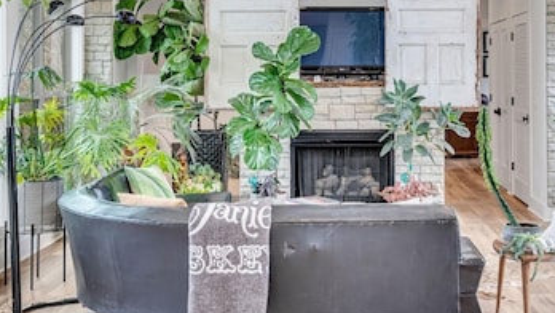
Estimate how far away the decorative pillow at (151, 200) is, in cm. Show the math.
Endpoints: (118, 198), (186, 203)
True span: about 35.9 cm
Apparent span = sqrt((186 - 118)^2 + (203 - 198)^2) = 68 px
Focal length: about 760 px
Distance from the camera = focal length * true span / apparent span = 760 * 35.9 / 68 = 401.2 cm
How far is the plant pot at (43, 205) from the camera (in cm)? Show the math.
Endpoints: (40, 180), (40, 232)
True span: about 30.9 cm
Apparent span = 232 - 180 = 52 px
Distance from the camera = focal length * true span / apparent span = 760 * 30.9 / 52 = 451.6 cm
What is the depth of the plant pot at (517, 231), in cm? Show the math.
Endpoints: (501, 233), (539, 230)
True span: about 18.7 cm
Apparent span = sqrt((539 - 501)^2 + (233 - 230)^2) = 38 px
Distance from the camera = focal length * true span / apparent span = 760 * 18.7 / 38 = 374.0 cm
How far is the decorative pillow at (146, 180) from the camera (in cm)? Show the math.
Endpoints: (124, 167), (175, 197)
True span: about 36.4 cm
Apparent span = sqrt((175 - 124)^2 + (197 - 167)^2) = 59 px
Distance from the camera = focal length * true span / apparent span = 760 * 36.4 / 59 = 468.9 cm
